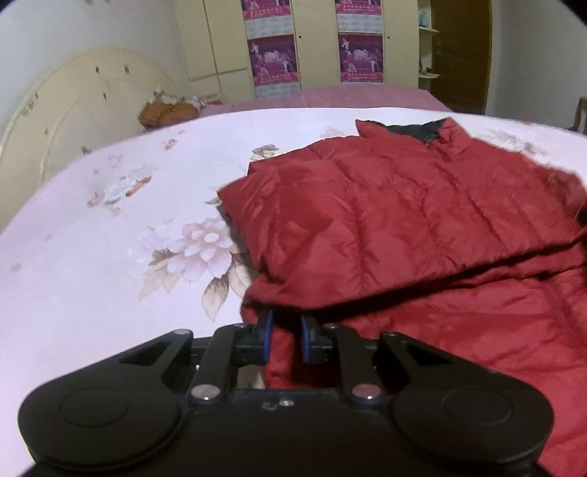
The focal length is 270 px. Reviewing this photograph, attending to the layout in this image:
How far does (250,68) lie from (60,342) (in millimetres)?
2451

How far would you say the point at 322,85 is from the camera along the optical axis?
2.083 metres

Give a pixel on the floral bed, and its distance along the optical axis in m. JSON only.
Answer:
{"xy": [110, 228], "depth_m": 0.283}

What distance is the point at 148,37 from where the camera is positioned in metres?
1.275

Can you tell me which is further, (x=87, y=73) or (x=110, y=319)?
(x=87, y=73)

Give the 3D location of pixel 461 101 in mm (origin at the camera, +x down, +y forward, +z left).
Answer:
(-1742, 2399, -2065)

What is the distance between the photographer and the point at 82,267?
236 millimetres

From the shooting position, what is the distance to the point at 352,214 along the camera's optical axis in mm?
173

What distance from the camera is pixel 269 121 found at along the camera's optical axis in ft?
1.544

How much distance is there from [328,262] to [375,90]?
1.907 meters

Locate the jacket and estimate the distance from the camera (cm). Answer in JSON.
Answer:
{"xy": [385, 220], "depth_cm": 17.0}

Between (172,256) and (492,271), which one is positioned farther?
(172,256)

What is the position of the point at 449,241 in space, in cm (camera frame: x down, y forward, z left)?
(-0.5, 15.9, -10.7)

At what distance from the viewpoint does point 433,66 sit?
7.084 feet

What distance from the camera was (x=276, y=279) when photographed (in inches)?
6.21

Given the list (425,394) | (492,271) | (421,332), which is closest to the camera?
(425,394)

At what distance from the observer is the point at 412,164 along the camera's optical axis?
226 mm

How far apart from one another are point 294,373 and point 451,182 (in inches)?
8.14

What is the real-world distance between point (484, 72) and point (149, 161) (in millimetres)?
3640
